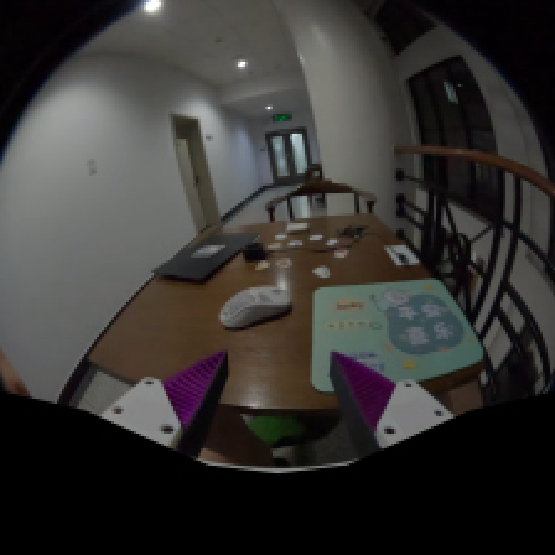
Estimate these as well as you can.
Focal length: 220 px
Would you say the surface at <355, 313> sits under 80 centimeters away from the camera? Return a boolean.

true

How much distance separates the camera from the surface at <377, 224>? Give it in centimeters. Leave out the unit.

66.4

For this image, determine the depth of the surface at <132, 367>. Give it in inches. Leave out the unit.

11.1

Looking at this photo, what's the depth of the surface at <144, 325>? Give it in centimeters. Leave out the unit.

38.5

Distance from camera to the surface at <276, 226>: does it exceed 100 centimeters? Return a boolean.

false

